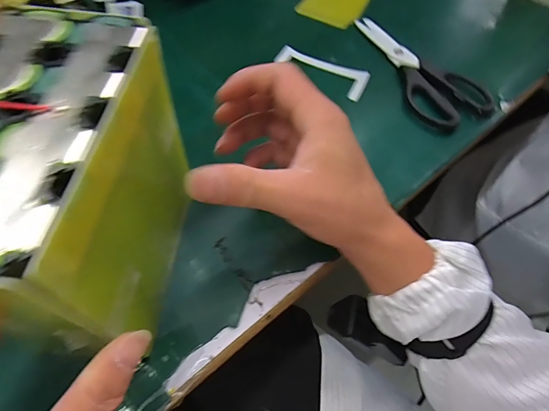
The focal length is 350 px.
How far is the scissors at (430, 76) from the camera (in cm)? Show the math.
Opposite edges: (353, 23), (494, 108)
Physical span across the view ≈ 18.1 cm
Span in the image = sqrt((494 - 353)^2 + (108 - 23)^2) = 165 px
Distance = focal length * physical span / span in the image = 350 * 18.1 / 165 = 38.4 cm
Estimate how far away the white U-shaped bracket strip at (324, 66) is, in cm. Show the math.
Opposite edges: (282, 48), (364, 89)
Physical span across the view ≈ 10.0 cm
Span in the image = sqrt((364 - 282)^2 + (89 - 48)^2) = 92 px
Distance = focal length * physical span / span in the image = 350 * 10.0 / 92 = 38.0 cm
